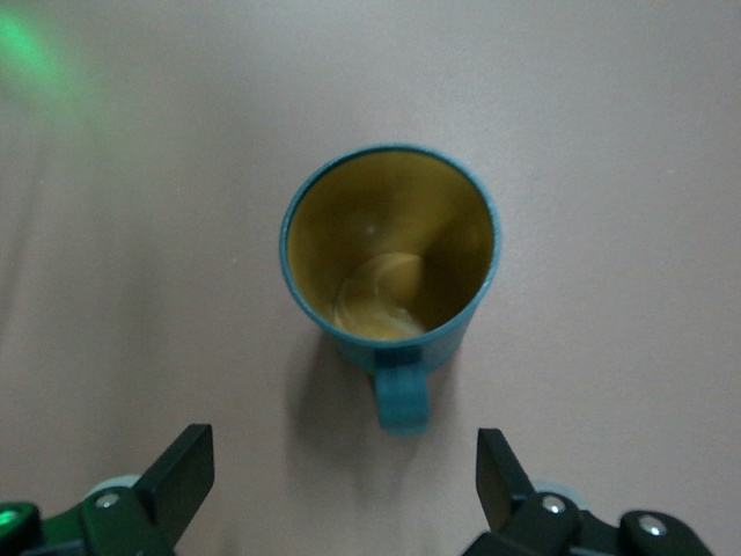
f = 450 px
Is the separation between the handle and the tool tip below 5 cm? (Y/N)

Y

how much the gripper must go left-right, up-down and front-back for touching the cup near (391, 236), in centimeters?

2.0 to the right; 8.0 up; 8.8 forward

